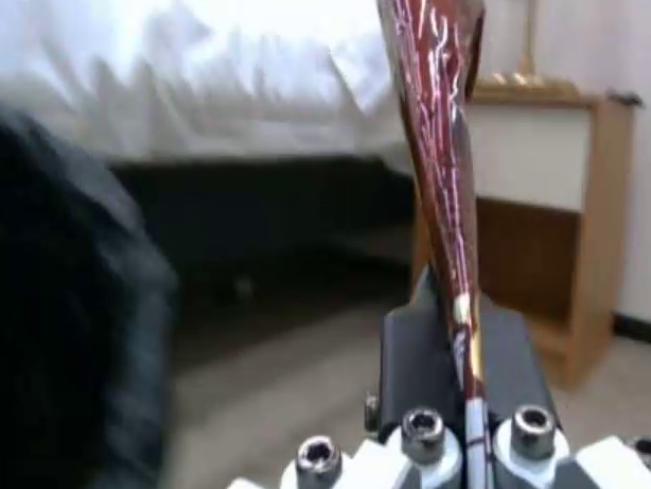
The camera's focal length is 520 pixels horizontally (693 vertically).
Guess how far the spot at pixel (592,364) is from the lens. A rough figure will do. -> roughly 107 centimeters
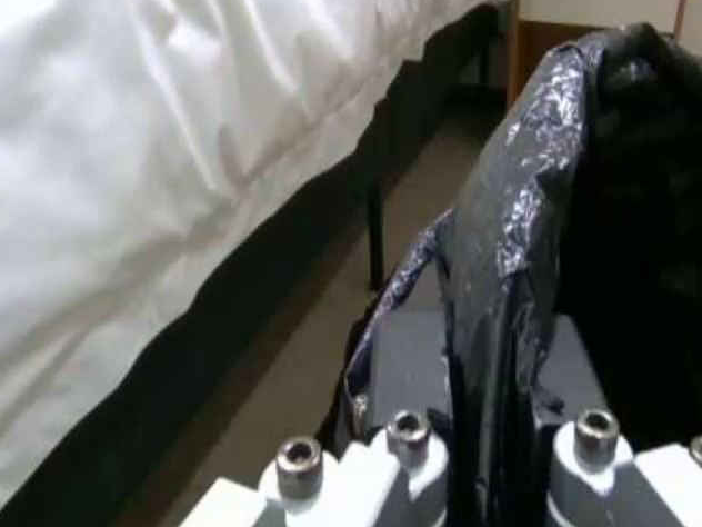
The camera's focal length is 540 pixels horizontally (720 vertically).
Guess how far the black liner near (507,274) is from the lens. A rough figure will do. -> roughly 10 centimeters
